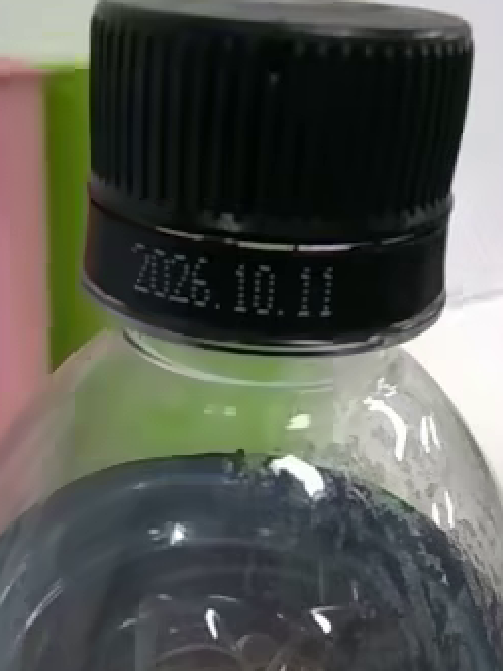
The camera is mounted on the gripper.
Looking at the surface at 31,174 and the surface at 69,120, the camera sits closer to the surface at 31,174.
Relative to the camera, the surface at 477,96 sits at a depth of 75.3 cm.
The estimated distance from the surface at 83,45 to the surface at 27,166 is 24.5 cm.
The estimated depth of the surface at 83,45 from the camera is 48.6 cm.
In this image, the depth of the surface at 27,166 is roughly 26.9 cm.
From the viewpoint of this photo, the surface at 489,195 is 81.9 cm away.
